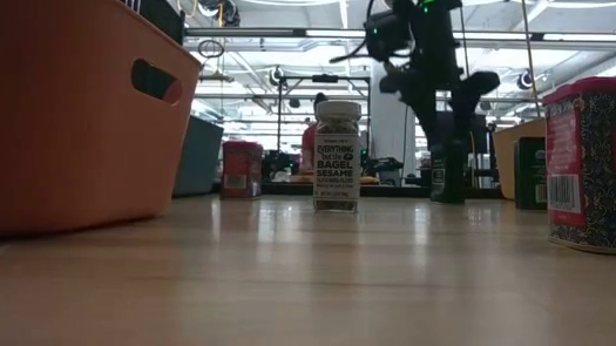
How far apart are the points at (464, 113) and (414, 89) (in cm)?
9.4
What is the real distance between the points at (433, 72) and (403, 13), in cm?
11.6
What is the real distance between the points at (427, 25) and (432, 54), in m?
0.045
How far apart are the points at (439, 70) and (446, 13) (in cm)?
9.4
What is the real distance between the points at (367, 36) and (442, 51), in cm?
12.3
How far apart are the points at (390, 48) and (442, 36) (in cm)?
8.7
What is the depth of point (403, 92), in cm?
54.6
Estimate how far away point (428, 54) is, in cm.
55.0
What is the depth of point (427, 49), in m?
0.552
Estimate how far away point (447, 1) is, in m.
0.558
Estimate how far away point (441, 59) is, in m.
0.544
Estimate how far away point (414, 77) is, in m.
0.512
